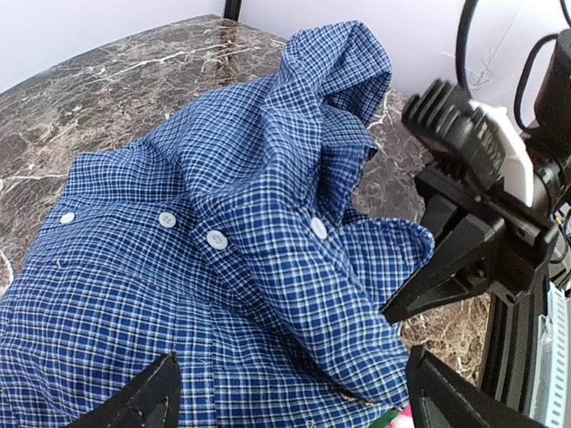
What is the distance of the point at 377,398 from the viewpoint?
12.4cm

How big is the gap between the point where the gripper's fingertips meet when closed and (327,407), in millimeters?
54

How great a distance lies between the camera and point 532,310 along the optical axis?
26.8 centimetres

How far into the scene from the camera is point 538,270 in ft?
0.419

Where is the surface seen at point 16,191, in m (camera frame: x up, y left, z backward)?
(0.021, 0.264, -0.226)

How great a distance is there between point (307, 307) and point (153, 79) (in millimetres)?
393

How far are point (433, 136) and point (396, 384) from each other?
113 mm

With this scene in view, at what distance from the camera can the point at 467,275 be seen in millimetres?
166

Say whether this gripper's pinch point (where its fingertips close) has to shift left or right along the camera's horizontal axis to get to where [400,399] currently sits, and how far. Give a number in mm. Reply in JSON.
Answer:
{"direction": "right", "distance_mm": 55}

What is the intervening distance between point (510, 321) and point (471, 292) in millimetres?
169

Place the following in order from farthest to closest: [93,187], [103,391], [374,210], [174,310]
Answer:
[374,210]
[93,187]
[174,310]
[103,391]

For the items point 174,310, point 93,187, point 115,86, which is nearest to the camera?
point 174,310

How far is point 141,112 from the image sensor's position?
0.333 m

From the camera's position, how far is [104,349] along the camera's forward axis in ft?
0.387

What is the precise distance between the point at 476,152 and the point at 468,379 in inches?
8.70

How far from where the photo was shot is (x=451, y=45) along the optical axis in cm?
47.1

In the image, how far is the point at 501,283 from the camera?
6.06 inches

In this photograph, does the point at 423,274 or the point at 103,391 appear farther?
the point at 423,274

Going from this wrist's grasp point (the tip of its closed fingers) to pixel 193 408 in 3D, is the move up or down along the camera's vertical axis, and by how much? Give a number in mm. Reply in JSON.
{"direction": "down", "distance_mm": 33}

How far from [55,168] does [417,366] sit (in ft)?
1.107

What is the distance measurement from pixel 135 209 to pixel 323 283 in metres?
0.134

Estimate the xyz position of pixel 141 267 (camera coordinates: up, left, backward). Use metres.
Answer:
(-0.031, 0.079, -0.160)

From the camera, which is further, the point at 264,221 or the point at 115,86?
the point at 115,86

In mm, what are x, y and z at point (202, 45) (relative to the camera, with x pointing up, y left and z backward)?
(305, 144, -489)

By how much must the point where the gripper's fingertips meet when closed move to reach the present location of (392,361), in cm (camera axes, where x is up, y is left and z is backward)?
(-1.7, -5.1, -3.6)

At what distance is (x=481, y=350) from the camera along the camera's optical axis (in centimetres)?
22.9

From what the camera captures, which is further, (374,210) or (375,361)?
(374,210)
